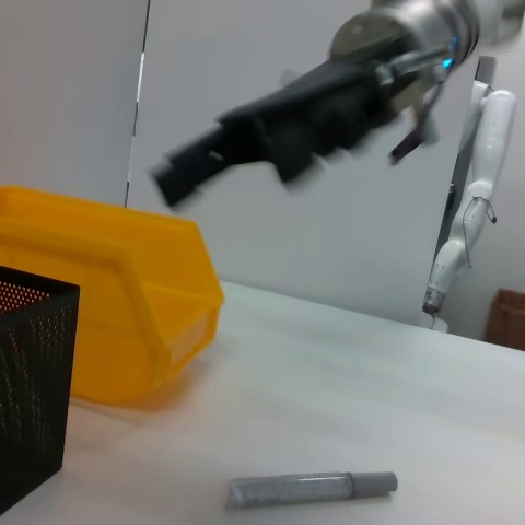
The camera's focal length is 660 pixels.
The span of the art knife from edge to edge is 1.6cm.
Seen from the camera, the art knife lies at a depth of 38.8cm.
